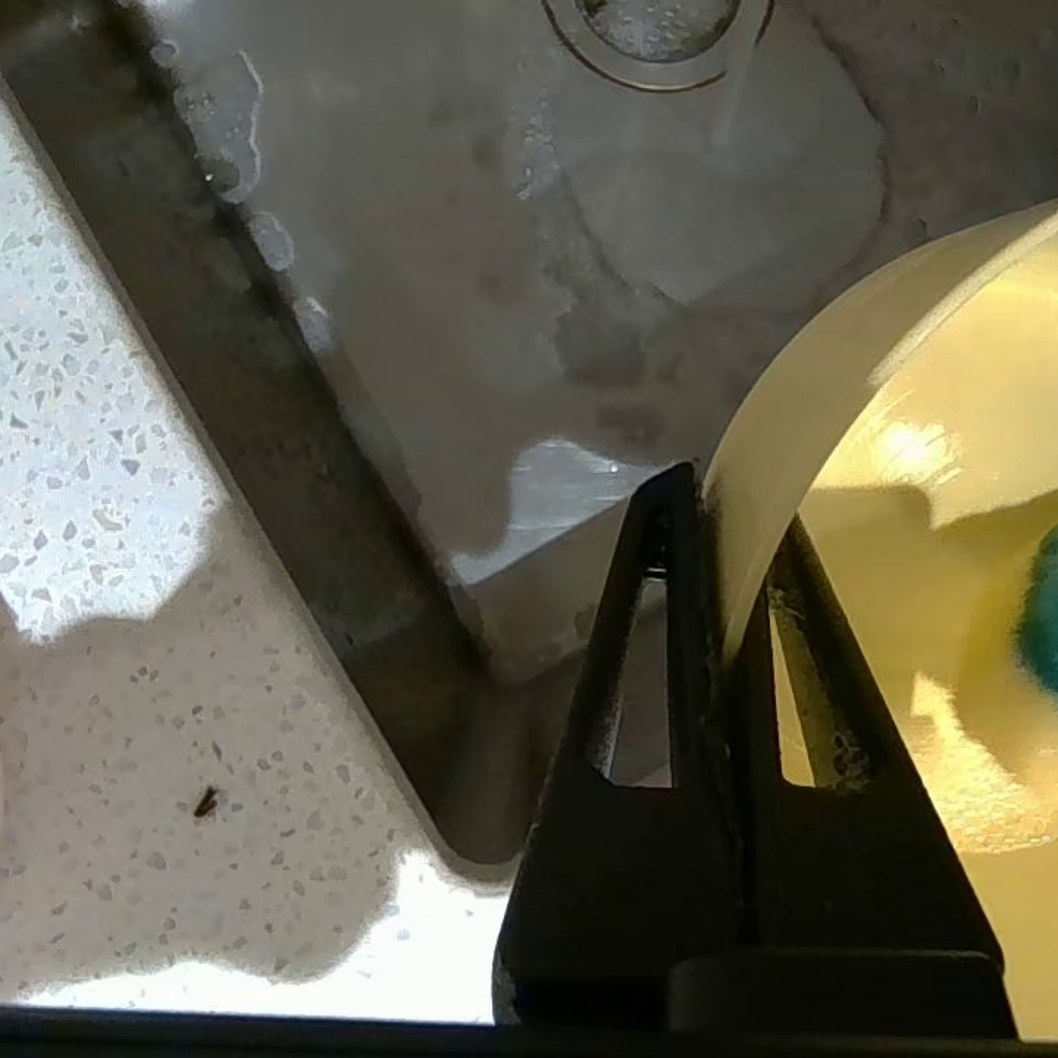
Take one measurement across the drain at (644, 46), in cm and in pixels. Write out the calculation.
Physical size ≈ 9.4 cm
Edge pixels: (566, 46), (751, 46)
Size in pixels = 751 - 566 = 185 px
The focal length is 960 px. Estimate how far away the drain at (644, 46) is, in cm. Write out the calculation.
Distance = focal length * physical size / size in pixels = 960 * 9.4 / 185 = 48.8 cm
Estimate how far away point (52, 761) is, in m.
0.227
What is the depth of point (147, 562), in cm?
23.1
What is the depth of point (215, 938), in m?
0.231
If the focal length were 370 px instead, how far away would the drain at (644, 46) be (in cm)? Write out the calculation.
Distance = focal length * physical size / size in pixels = 370 * 9.4 / 185 = 18.8 cm
